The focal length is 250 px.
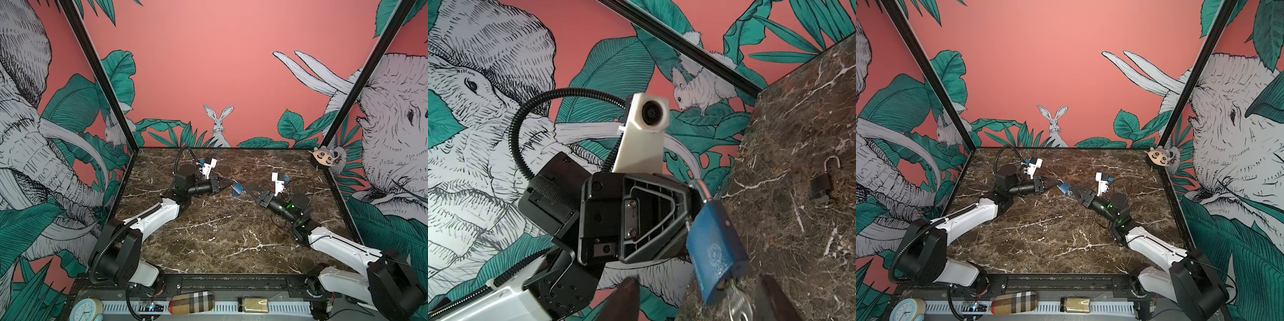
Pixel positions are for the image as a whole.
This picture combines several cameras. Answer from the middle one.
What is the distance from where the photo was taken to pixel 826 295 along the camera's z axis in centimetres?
27.9

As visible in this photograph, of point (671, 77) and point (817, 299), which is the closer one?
point (817, 299)

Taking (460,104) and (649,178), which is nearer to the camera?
(649,178)

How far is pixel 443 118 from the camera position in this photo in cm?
72.6

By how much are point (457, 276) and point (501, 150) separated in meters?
0.292

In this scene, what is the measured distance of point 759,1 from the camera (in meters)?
0.513

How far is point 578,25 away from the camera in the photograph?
782 millimetres

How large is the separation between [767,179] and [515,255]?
2.121 ft

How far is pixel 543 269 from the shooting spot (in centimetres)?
34.9

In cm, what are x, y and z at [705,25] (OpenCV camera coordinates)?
(18.6, -36.5, 68.2)

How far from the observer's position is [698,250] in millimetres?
133

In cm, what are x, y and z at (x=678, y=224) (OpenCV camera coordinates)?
(2.5, 3.9, 16.3)

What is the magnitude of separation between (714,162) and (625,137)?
1.978ft

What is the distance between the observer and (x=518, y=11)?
765 millimetres

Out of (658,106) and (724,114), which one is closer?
(658,106)

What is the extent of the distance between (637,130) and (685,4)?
577 millimetres

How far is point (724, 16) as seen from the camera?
0.617 metres
